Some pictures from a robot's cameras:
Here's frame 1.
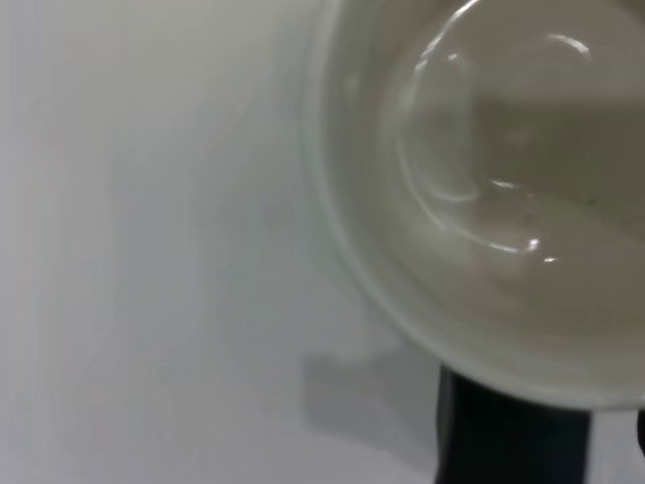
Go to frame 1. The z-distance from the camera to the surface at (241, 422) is 0.203 metres.
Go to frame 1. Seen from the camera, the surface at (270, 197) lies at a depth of 0.189 metres.
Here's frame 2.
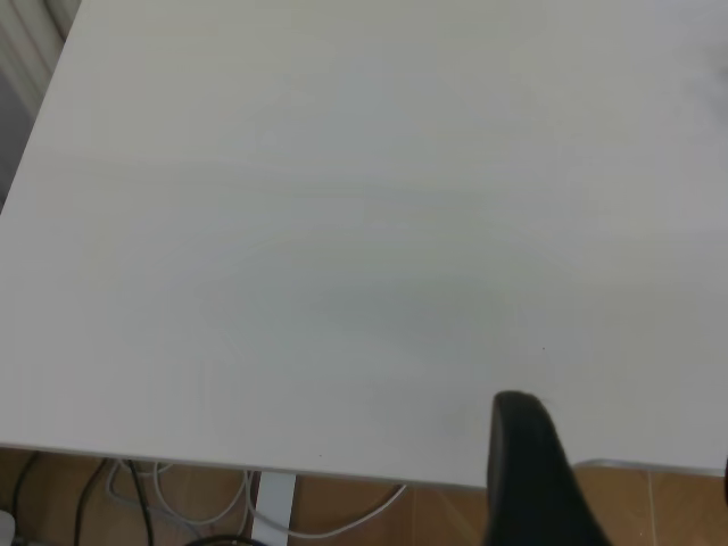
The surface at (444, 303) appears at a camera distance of 0.489 metres.
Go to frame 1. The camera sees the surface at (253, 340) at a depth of 0.197 metres.
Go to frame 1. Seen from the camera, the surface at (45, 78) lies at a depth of 0.207 metres.
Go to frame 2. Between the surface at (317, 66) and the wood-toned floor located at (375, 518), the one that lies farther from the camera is the wood-toned floor located at (375, 518).
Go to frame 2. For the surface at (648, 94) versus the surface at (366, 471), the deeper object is the surface at (648, 94).
